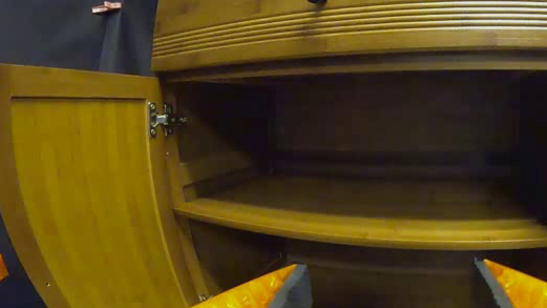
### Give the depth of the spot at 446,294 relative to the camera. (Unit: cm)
About 60.8 centimetres.

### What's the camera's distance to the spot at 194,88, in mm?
549 millimetres, roughly.

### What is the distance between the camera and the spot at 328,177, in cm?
It's roughly 70.1 centimetres from the lens.

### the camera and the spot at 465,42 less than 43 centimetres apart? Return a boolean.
true

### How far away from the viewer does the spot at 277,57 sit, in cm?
It's about 36.1 centimetres away.

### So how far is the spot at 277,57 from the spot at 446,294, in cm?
roughly 64.2 centimetres

